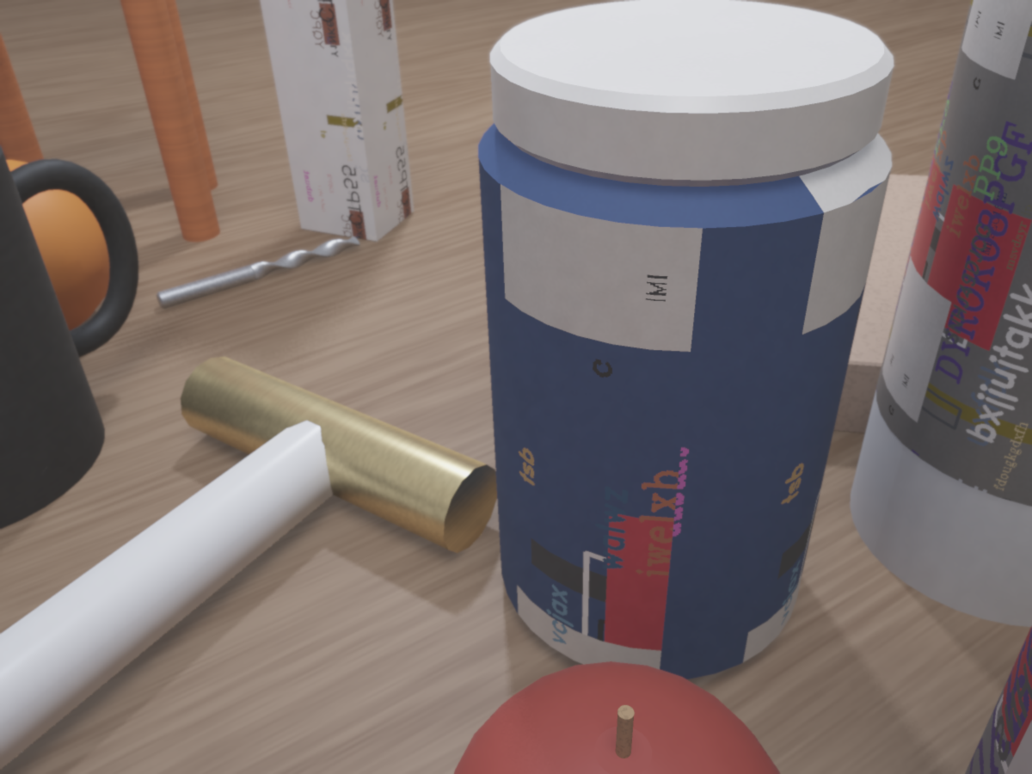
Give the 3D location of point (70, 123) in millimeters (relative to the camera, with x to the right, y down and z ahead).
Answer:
(-298, -176, 597)

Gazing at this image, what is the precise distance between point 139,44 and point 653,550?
1.081 ft

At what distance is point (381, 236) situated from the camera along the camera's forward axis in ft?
1.425

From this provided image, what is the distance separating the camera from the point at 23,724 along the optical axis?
19.9 centimetres

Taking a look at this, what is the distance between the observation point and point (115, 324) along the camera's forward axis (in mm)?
322

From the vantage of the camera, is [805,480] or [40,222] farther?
[40,222]

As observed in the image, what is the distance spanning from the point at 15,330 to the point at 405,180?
8.85 inches

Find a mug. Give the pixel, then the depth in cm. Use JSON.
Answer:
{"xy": [41, 344], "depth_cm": 26.9}

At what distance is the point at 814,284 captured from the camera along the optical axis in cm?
15.9

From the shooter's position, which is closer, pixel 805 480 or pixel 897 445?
pixel 805 480

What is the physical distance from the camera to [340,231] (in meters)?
0.437

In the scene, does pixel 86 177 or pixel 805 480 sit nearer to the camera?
pixel 805 480

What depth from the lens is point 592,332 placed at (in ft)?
0.539

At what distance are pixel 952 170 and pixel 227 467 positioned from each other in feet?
0.748

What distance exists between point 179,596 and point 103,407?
0.411 feet

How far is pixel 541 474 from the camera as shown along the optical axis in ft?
0.635

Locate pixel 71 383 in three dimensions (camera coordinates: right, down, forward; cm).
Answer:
(-14.2, -0.1, 28.5)

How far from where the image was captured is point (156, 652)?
23.3 centimetres
